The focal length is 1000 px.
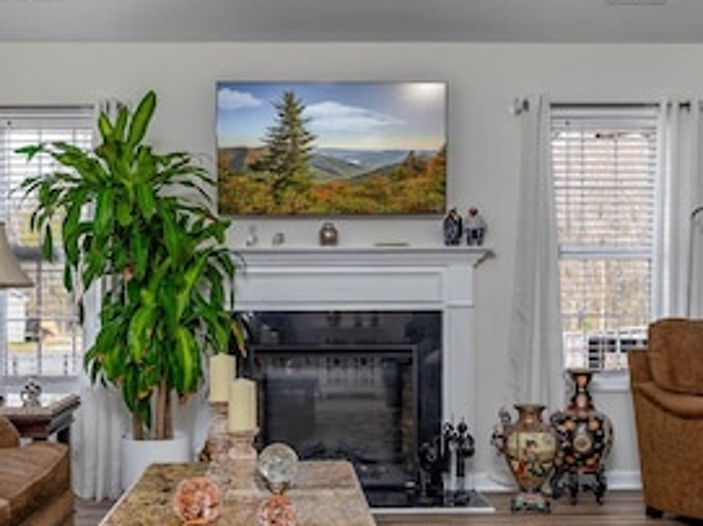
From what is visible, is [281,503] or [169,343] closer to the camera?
[281,503]

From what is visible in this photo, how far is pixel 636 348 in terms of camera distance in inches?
196

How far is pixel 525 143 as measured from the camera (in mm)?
5412

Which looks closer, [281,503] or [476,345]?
[281,503]

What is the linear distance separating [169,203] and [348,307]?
109 cm

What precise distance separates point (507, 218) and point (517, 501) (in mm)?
1534

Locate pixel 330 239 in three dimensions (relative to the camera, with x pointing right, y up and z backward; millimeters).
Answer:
(-106, 114, -5298)

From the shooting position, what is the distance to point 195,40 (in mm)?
5436

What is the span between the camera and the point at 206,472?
3.10 meters

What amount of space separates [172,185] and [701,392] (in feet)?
9.39

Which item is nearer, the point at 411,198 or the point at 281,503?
the point at 281,503

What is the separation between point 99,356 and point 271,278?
0.97m

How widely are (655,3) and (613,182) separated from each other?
0.96 metres

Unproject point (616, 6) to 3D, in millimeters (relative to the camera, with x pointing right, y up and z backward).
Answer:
(1330, 1278, -5100)

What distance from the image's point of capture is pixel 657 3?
5.07 metres

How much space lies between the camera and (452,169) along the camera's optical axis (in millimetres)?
5443

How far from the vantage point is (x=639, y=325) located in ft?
18.1

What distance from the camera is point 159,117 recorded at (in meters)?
5.45

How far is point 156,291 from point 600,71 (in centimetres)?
267

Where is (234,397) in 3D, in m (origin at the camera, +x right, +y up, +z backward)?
(-0.33, -0.39, -2.87)

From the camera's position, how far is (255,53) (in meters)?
5.47
